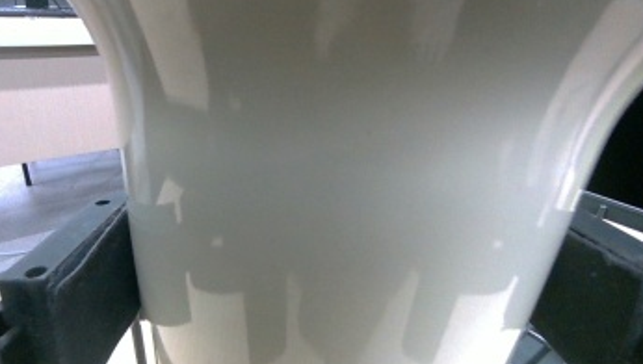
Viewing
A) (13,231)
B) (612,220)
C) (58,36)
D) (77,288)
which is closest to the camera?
(77,288)

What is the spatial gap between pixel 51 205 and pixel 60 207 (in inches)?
1.75

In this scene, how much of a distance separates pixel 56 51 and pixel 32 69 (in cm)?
9.0

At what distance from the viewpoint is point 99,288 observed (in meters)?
0.068

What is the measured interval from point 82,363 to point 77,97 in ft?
4.659

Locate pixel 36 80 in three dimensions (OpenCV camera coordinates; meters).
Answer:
(-0.868, -0.308, 1.147)

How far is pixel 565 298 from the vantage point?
0.076 meters

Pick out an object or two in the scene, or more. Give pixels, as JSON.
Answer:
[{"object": "tumbler", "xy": [363, 184]}]

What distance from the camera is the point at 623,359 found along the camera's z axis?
69mm

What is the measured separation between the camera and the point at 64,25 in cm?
116.0

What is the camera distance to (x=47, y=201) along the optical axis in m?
1.649

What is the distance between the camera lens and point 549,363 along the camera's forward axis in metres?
0.214

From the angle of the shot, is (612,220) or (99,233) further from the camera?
(612,220)

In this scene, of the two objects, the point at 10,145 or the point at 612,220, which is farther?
the point at 10,145

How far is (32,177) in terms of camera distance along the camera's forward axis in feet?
5.983

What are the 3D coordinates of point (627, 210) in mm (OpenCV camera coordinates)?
(143, 13, 200)

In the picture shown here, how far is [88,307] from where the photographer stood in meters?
0.066

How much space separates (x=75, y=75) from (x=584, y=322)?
1.444 m
